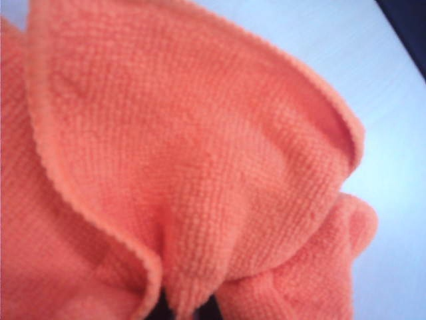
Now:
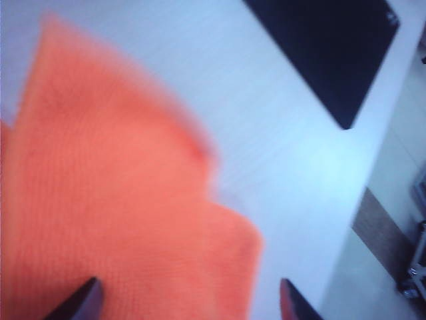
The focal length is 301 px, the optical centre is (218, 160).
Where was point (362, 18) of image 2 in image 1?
out of view
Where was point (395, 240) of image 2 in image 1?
out of view
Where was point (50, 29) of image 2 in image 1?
out of view
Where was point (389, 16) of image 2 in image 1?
out of view
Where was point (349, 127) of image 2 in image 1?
out of view
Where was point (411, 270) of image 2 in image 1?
out of view
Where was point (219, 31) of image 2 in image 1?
out of view
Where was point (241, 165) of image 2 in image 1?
hidden
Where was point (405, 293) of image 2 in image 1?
out of view
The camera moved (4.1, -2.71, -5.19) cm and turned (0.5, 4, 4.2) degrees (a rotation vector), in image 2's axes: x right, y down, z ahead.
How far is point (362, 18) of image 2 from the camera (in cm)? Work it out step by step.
In image 1: out of view, so can't triangulate
Estimated depth ≈ 42.6 cm
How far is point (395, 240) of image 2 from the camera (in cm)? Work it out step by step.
In image 1: out of view, so can't triangulate
Estimated depth ≈ 170.4 cm
